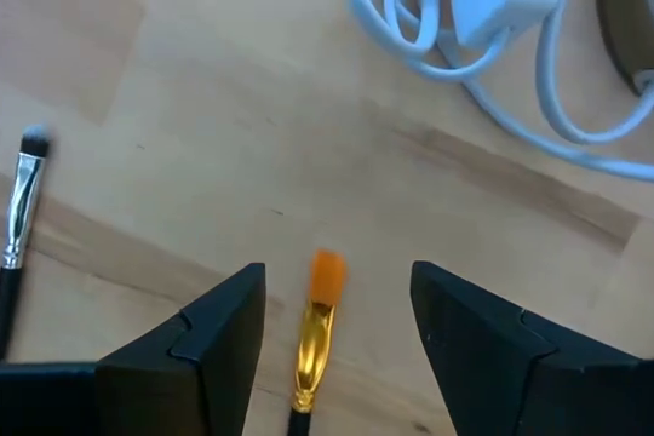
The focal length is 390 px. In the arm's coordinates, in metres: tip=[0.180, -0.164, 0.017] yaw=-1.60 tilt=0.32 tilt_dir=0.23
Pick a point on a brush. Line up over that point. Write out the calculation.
Brush: at (330, 267)
Spot straight below the gripper: (346, 262)
Gap right in the image ≈ -0.006 m
Gap up in the image ≈ -0.001 m
Image right, in the arm's axes = (cos(yaw), sin(yaw)) = (cos(-1.60), sin(-1.60)) = (-0.029, -1.000)
Image up, in the arm's axes = (-sin(yaw), cos(yaw)) = (1.000, -0.029)
Move = gap right × image right + gap up × image up = -0.006 × (-0.029, -1.000) + (-0.001) × (1.000, -0.029) = (-0.001, 0.006) m
New position = tip + move = (0.180, -0.164) + (-0.001, 0.006) = (0.179, -0.158) m
Distance to move = √((-0.001)² + 0.006²) = 0.006 m
Lined up before the move (within 0.02 m)? 0.006 < 0.02, so yes
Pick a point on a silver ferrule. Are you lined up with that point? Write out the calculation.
Silver ferrule: at (23, 201)
Spot straight below the gripper: (346, 262)
Gap right in the image ≈ -0.116 m
Gap up in the image ≈ 0.022 m
Image right, in the arm's axes = (cos(yaw), sin(yaw)) = (cos(-1.60), sin(-1.60)) = (-0.029, -1.000)
Image up, in the arm's axes = (-sin(yaw), cos(yaw)) = (1.000, -0.029)
Move = gap right × image right + gap up × image up = -0.116 × (-0.029, -1.000) + 0.022 × (1.000, -0.029) = (0.025, 0.115) m
New position = tip + move = (0.180, -0.164) + (0.025, 0.115) = (0.205, -0.049) m
Distance to move = √(0.025² + 0.115²) = 0.118 m
Lined up (within 0.02 m)? 0.118 ≥ 0.02, so no
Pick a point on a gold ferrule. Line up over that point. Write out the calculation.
Gold ferrule: at (319, 313)
Spot straight below the gripper: (346, 262)
Gap right in the image ≈ -0.009 m
Gap up in the image ≈ -0.017 m
Image right, in the arm's axes = (cos(yaw), sin(yaw)) = (cos(-1.60), sin(-1.60)) = (-0.029, -1.000)
Image up, in the arm's axes = (-sin(yaw), cos(yaw)) = (1.000, -0.029)
Move = gap right × image right + gap up × image up = -0.009 × (-0.029, -1.000) + (-0.017) × (1.000, -0.029) = (-0.017, 0.009) m
New position = tip + move = (0.180, -0.164) + (-0.017, 0.009) = (0.163, -0.155) m
Distance to move = √((-0.017)² + 0.009²) = 0.019 m
Lined up before the move (within 0.02 m)? 0.019 < 0.02, so yes
